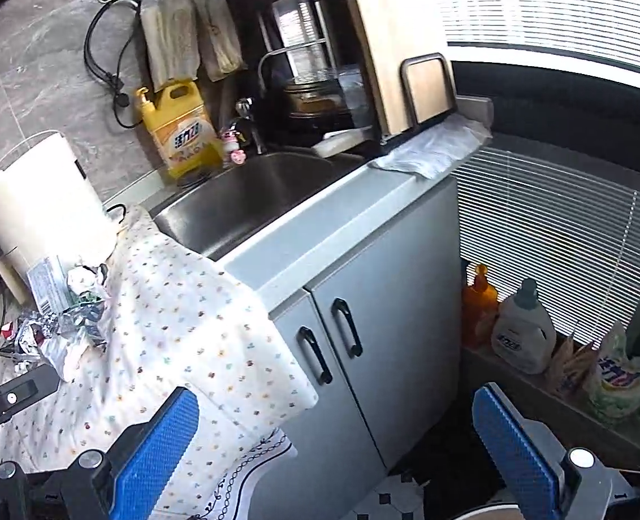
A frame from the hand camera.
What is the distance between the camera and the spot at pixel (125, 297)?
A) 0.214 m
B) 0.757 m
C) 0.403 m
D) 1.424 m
C
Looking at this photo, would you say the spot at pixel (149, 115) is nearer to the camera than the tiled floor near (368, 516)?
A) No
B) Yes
B
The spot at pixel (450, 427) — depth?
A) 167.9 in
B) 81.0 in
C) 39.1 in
C
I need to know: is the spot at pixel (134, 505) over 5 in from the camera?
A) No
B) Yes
A
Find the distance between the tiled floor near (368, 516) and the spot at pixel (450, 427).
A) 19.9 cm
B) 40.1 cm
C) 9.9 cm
B
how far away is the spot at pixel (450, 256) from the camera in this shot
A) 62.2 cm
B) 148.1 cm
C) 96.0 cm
A
